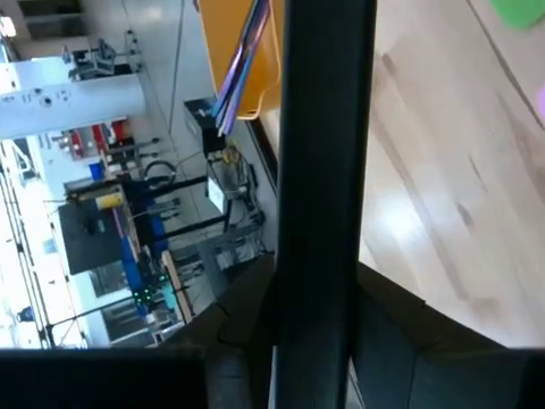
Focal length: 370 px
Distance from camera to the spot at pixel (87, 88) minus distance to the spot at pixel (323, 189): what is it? 499.2 cm.
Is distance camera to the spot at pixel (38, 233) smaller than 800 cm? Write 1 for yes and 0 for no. 1
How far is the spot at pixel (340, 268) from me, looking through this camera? 8.2 cm.
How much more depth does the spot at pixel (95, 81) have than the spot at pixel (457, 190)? 484.5 cm.
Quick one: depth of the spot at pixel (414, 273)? 36.5 cm.
